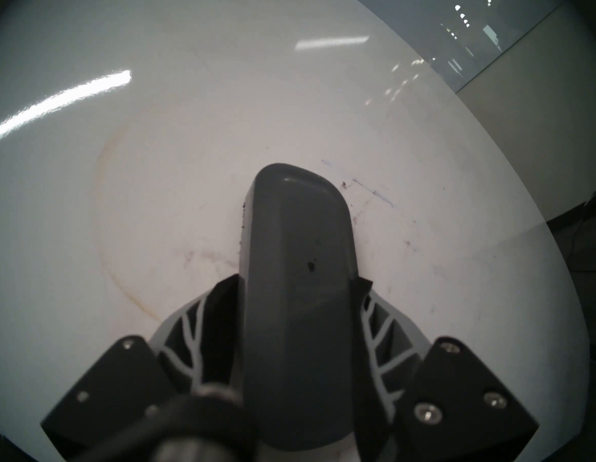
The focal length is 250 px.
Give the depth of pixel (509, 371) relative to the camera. 19.3 cm
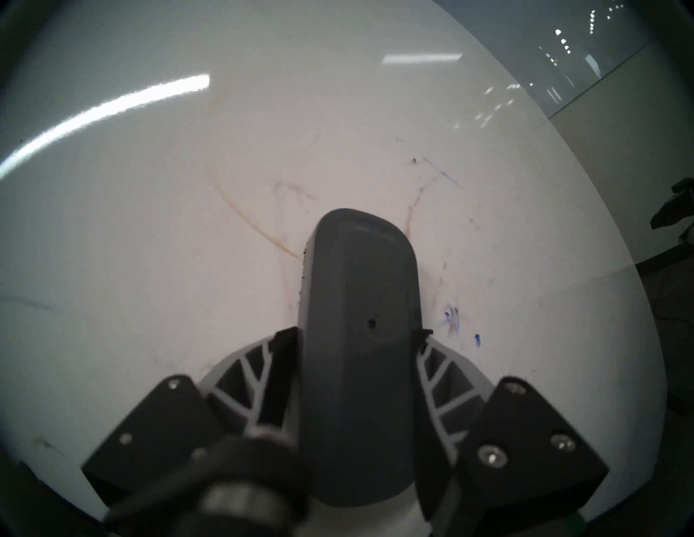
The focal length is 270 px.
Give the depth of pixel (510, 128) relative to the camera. 33.4 cm
